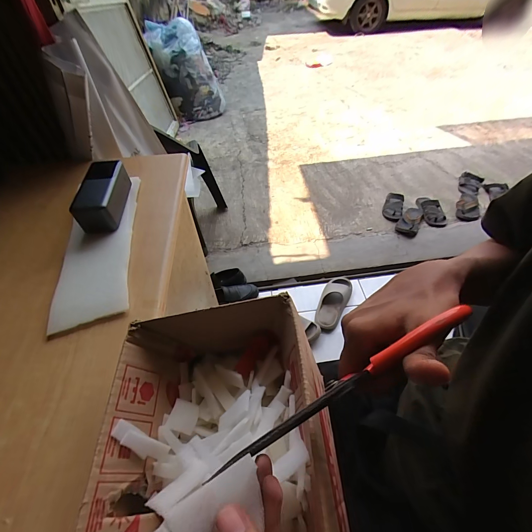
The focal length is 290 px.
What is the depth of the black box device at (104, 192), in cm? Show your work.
Endpoints: (116, 160), (88, 234)
Real size ~ 13.0 cm
Apparent size = sqrt((116 - 88)**2 + (234 - 160)**2) = 79 px
Depth = focal length * real size / apparent size = 290 * 13.0 / 79 = 47.7 cm
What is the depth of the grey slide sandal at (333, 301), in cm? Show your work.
Endpoints: (344, 277), (320, 329)
Real size ~ 23.9 cm
Apparent size = sqrt((344 - 320)**2 + (329 - 277)**2) = 57 px
Depth = focal length * real size / apparent size = 290 * 23.9 / 57 = 121.6 cm
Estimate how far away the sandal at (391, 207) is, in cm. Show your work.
Endpoints: (393, 192), (393, 222)
Real size ~ 17.0 cm
Apparent size = 222 - 192 = 30 px
Depth = focal length * real size / apparent size = 290 * 17.0 / 30 = 164.3 cm
